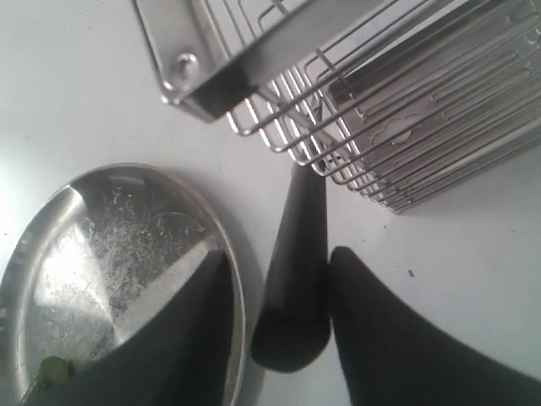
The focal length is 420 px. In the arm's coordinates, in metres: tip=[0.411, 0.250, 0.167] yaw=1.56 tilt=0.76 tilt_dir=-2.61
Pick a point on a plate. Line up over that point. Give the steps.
Plate: pixel (59, 271)
Where the gripper would land: (378, 303)
Offset right in the image: about -0.282 m
Offset up in the image: about 0.025 m
Image right, in the arm's axes = (cos(yaw), sin(yaw)) = (cos(1.56), sin(1.56)) = (0.011, 1.000)
Image up, in the arm's axes = (-sin(yaw), cos(yaw)) = (-1.000, 0.011)
Move = offset right * image right + offset up * image up = -0.282 * (0.011, 1.000) + 0.025 * (-1.000, 0.011) = (-0.028, -0.282) m
Goal = tip + move = (0.411, 0.250) + (-0.028, -0.282) = (0.383, -0.032) m
Distance to move = sqrt((-0.028)^2 + (-0.282)^2) = 0.283 m
Lined up already (within 0.02 m)? 0.283 >= 0.02, so no
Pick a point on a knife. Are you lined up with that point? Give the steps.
Knife: pixel (295, 280)
Where the gripper would land: (378, 303)
Offset right in the image: about 0.012 m, ignoring height (the point only appears left of the landing spot because of the viewpoint)
Offset up in the image: about 0.004 m
Image right, in the arm's axes = (cos(yaw), sin(yaw)) = (cos(1.56), sin(1.56)) = (0.011, 1.000)
Image up, in the arm's axes = (-sin(yaw), cos(yaw)) = (-1.000, 0.011)
Move = offset right * image right + offset up * image up = 0.012 * (0.011, 1.000) + 0.004 * (-1.000, 0.011) = (-0.004, 0.012) m
Goal = tip + move = (0.411, 0.250) + (-0.004, 0.012) = (0.407, 0.262) m
Distance to move = sqrt((-0.004)^2 + 0.012^2) = 0.013 m
Lined up (within 0.02 m)? 0.013 < 0.02, so yes
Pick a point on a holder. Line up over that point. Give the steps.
Holder: pixel (287, 46)
Where the gripper would land: (378, 303)
Offset right in the image: about 0.022 m, ignoring height (the point only appears left of the landing spot because of the viewpoint)
Offset up in the image: about 0.051 m
Image right, in the arm's axes = (cos(yaw), sin(yaw)) = (cos(1.56), sin(1.56)) = (0.011, 1.000)
Image up, in the arm's axes = (-sin(yaw), cos(yaw)) = (-1.000, 0.011)
Move = offset right * image right + offset up * image up = 0.022 * (0.011, 1.000) + 0.051 * (-1.000, 0.011) = (-0.051, 0.023) m
Goal = tip + move = (0.411, 0.250) + (-0.051, 0.023) = (0.360, 0.273) m
Distance to move = sqrt((-0.051)^2 + 0.023^2) = 0.056 m
Lined up already (within 0.02 m)? 0.056 >= 0.02, so no
